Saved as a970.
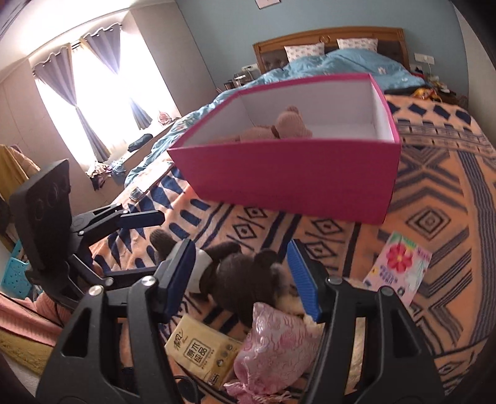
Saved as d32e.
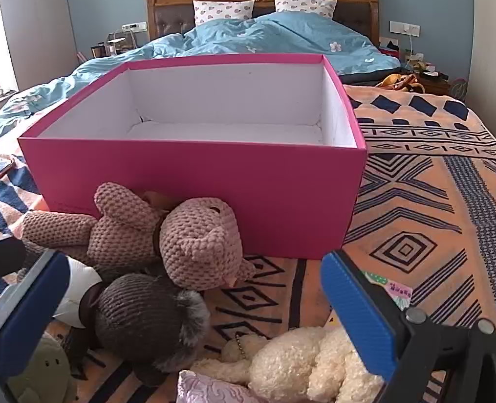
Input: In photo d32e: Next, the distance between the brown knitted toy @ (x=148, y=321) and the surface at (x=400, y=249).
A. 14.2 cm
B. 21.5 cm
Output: B.
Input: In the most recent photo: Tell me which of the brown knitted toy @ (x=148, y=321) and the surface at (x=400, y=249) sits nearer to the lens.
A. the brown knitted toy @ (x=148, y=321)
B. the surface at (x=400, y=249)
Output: A.
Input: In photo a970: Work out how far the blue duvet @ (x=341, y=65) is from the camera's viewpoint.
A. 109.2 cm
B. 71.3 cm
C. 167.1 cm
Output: A.
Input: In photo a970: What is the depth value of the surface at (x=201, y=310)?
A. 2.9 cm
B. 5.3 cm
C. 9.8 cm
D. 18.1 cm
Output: D.
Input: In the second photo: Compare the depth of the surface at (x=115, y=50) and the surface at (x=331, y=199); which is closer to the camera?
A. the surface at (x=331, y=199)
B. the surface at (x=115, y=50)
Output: A.
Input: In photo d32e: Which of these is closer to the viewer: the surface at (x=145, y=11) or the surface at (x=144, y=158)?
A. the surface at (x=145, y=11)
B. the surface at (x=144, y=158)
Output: B.
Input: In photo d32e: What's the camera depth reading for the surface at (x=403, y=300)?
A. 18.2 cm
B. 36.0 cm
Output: A.
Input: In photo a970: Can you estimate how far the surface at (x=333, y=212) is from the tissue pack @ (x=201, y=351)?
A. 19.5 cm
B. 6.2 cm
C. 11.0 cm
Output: A.
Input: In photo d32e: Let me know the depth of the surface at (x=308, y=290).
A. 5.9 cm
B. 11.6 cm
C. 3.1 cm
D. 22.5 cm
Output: D.
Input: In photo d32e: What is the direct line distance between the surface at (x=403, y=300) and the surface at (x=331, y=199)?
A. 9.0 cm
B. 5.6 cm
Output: A.
